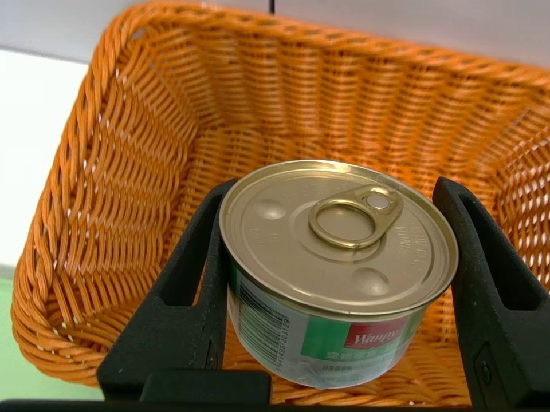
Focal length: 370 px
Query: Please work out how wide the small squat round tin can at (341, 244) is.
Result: Roughly 5.9 cm
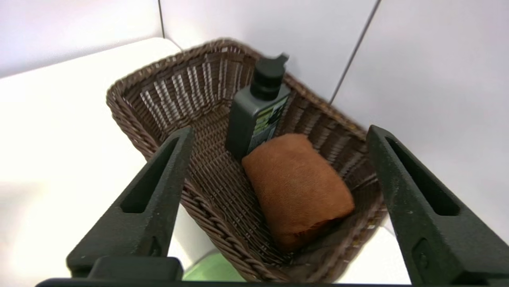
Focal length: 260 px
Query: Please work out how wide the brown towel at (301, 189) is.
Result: Roughly 8.5 cm
